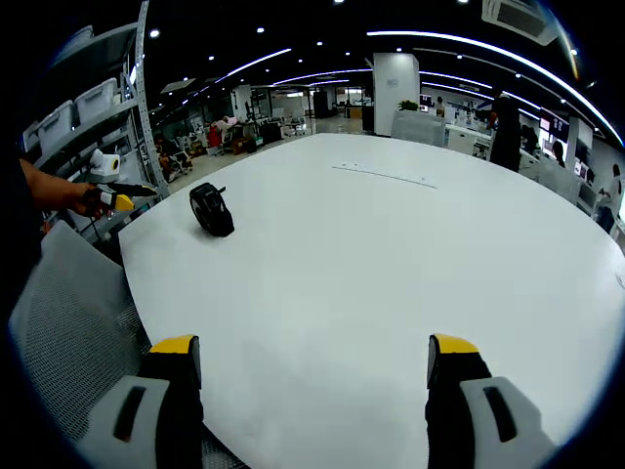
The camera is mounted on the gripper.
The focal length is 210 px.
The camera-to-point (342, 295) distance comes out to 0.22 meters.
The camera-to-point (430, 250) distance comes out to 0.26 meters.
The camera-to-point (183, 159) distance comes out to 3.40 meters.
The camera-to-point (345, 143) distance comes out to 0.86 meters.
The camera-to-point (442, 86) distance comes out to 3.94 meters.
